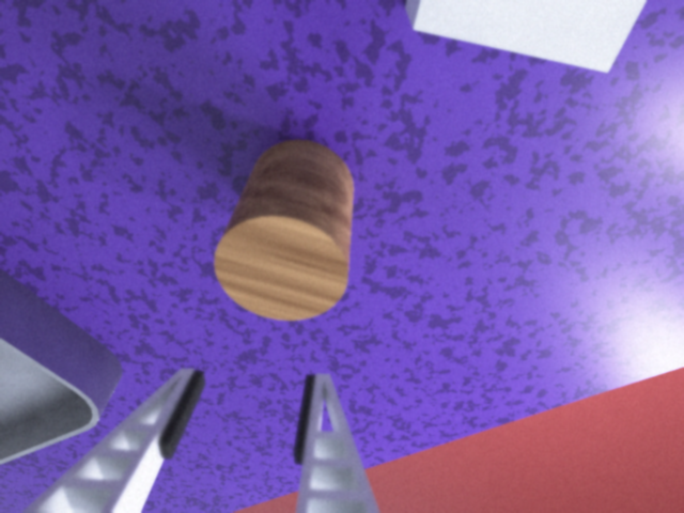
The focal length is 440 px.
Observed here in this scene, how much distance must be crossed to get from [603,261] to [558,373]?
0.249 feet

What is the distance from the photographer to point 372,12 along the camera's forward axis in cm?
13.6

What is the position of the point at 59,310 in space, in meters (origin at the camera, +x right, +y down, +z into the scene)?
(-0.144, 0.027, 0.225)

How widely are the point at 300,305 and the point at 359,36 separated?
3.43 inches

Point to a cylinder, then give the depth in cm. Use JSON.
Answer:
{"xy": [290, 234], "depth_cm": 12.4}

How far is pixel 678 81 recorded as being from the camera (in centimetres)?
14.4

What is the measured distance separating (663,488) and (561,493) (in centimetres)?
37.0

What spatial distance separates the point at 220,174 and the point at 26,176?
0.262 feet

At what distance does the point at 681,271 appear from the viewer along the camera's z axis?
190mm

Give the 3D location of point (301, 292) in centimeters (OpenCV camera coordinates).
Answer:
(-1.2, 1.1, 13.7)

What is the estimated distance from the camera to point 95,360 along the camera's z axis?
0.231 metres

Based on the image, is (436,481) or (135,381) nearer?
(135,381)

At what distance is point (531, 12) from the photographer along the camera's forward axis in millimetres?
106

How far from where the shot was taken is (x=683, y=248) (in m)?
0.183

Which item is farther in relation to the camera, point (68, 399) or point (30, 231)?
point (68, 399)

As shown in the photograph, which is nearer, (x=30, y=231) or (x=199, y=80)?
(x=199, y=80)

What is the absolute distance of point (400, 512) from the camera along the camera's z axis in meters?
1.945

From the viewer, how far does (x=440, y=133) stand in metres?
0.158
